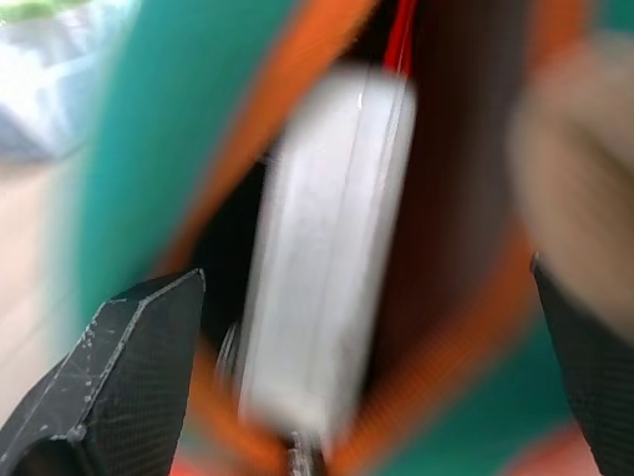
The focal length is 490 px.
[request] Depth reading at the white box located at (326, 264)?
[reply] 0.096 metres
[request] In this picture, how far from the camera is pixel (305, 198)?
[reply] 0.093 metres
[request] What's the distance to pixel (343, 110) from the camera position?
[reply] 0.089 metres
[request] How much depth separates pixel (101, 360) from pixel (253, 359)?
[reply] 0.037 metres
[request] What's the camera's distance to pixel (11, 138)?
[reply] 0.480 metres
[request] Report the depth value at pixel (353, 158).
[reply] 0.091 metres
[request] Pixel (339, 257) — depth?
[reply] 0.096 metres
